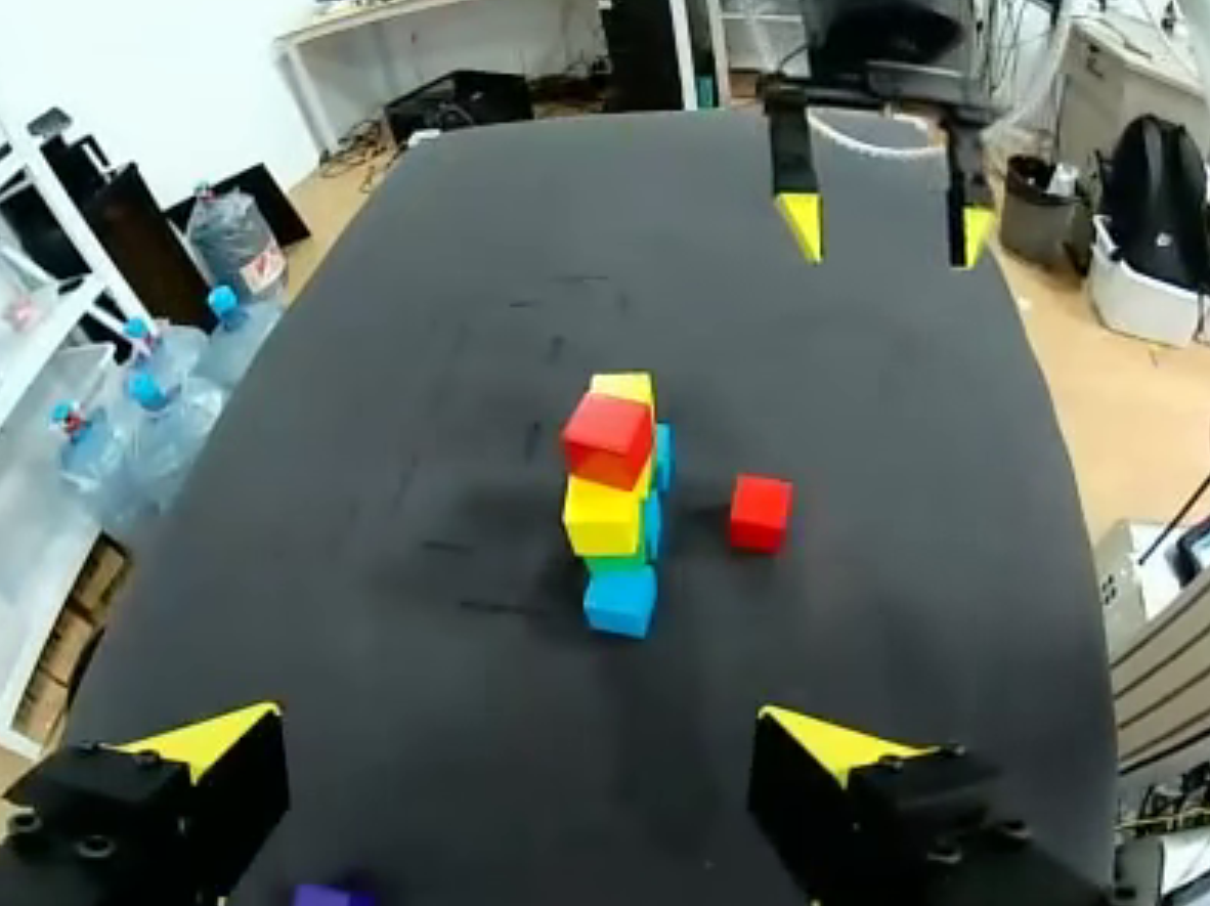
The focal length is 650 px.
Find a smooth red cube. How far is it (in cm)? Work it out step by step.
Pixel: (612, 434)
Edges: (562, 431), (653, 450)
Span in pixels = sqrt((653 - 562)^2 + (450 - 431)^2) = 93 px
Physical span ≈ 4.1 cm
Depth = focal length * physical span / span in pixels = 650 * 4.1 / 93 = 28.7 cm
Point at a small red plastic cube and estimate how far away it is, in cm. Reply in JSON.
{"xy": [763, 499], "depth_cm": 33.6}
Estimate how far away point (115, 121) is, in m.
1.770
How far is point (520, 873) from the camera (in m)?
0.276
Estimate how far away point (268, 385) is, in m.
0.553
